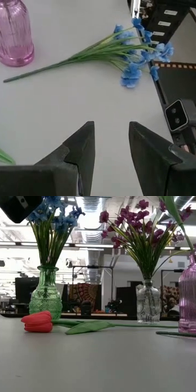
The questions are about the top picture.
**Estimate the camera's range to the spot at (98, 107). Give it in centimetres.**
Its depth is about 30.5 cm.

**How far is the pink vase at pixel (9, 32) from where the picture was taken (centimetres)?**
Estimated at 26.3 cm.

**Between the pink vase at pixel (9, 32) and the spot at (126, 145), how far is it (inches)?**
I'd say 9.8 in.

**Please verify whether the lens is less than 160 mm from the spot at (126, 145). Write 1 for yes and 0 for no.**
0

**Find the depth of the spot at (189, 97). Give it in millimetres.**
Maybe 1552 mm.

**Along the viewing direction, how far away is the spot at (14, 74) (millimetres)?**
Around 305 mm.

